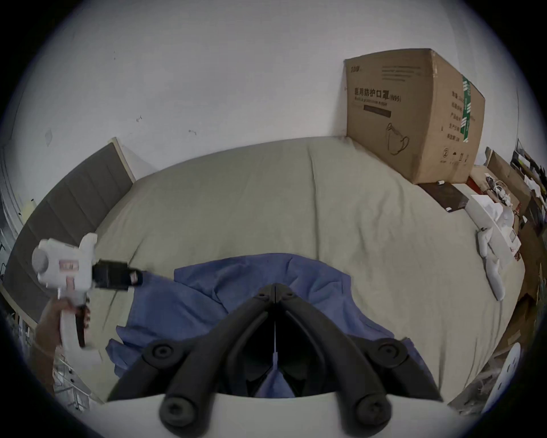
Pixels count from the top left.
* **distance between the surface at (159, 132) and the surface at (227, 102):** 46 cm
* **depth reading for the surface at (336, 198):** 40 cm
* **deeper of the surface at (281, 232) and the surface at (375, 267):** The surface at (281, 232)
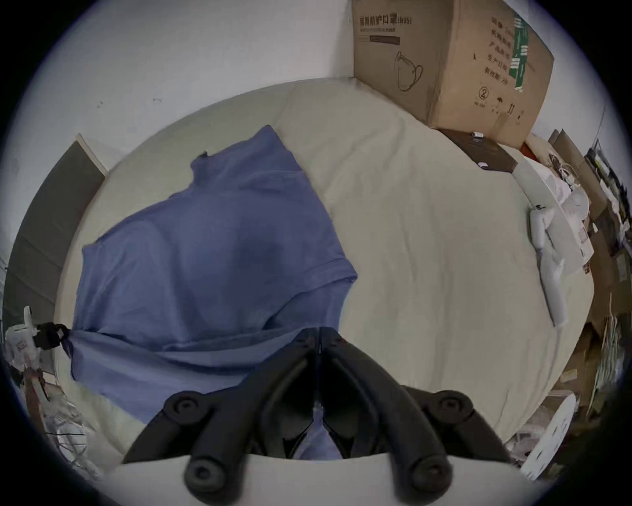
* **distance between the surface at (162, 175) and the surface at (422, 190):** 54 cm
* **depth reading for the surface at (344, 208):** 22 cm
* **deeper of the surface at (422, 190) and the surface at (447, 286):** The surface at (422, 190)
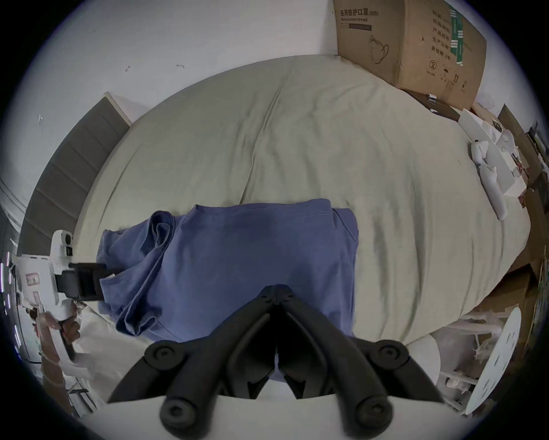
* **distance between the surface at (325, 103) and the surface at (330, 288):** 35 cm
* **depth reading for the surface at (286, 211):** 17 cm
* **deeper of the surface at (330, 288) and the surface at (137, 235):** The surface at (137, 235)
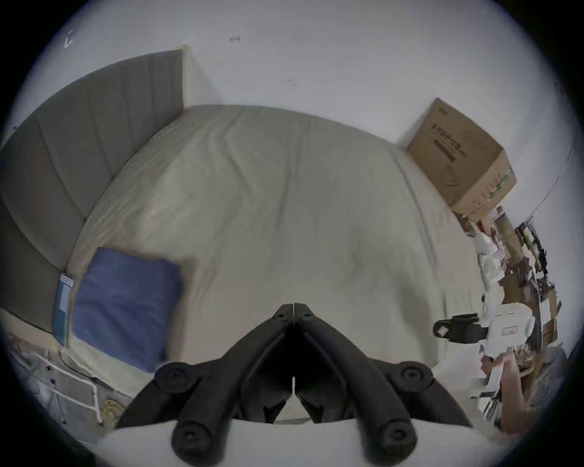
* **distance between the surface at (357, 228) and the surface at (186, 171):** 47 cm
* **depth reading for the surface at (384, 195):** 52 cm
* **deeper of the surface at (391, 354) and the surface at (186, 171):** The surface at (186, 171)
